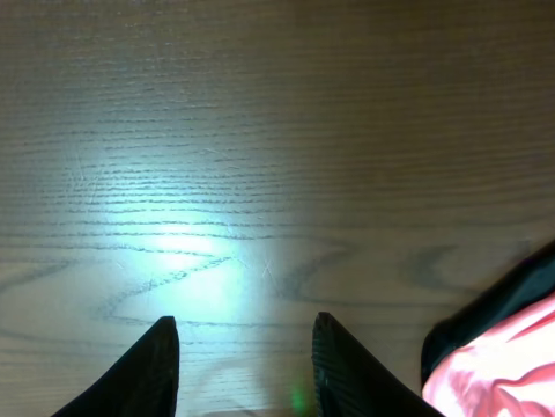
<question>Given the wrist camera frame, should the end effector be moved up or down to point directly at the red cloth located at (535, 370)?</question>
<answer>down</answer>
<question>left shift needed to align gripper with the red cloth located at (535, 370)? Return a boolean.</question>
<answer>False</answer>
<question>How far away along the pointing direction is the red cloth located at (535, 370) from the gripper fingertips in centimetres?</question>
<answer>16.0</answer>
